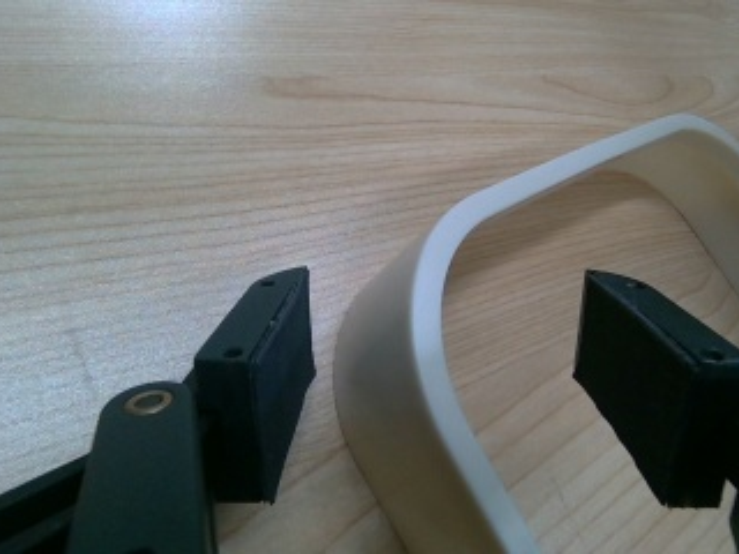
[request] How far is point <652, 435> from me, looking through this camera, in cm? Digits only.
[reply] 7.1
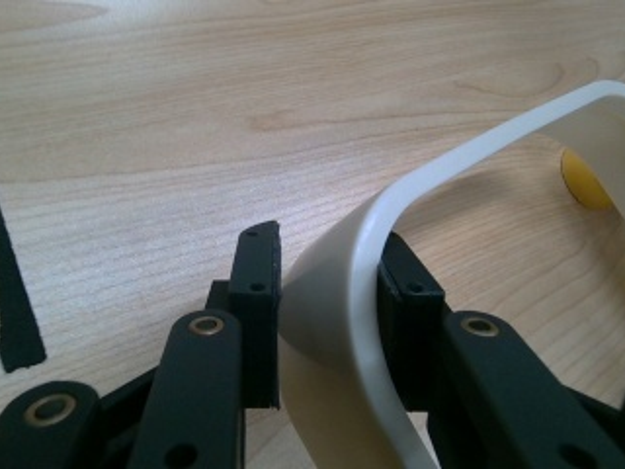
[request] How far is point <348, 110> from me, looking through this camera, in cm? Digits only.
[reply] 17.6
